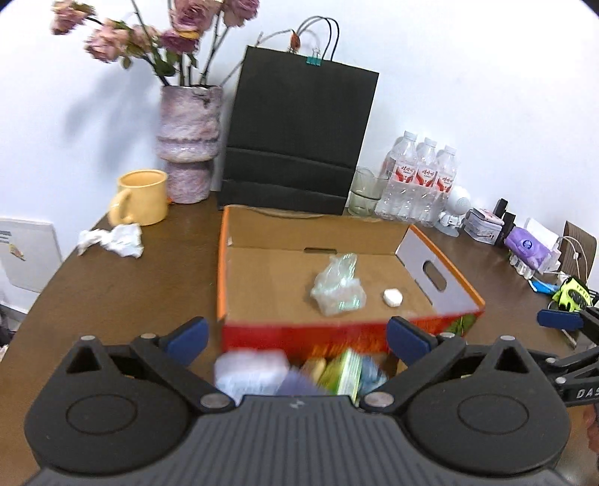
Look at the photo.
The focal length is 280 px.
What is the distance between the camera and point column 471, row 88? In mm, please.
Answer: around 546 millimeters
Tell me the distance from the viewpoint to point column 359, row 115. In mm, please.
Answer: around 477 millimeters
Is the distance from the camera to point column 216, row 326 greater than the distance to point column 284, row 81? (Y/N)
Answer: N
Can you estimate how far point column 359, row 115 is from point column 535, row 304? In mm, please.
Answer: around 594 millimeters
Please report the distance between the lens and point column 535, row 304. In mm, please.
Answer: around 482 millimeters
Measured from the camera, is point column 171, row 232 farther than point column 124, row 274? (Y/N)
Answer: Y
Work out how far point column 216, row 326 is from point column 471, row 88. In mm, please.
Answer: around 796 millimeters
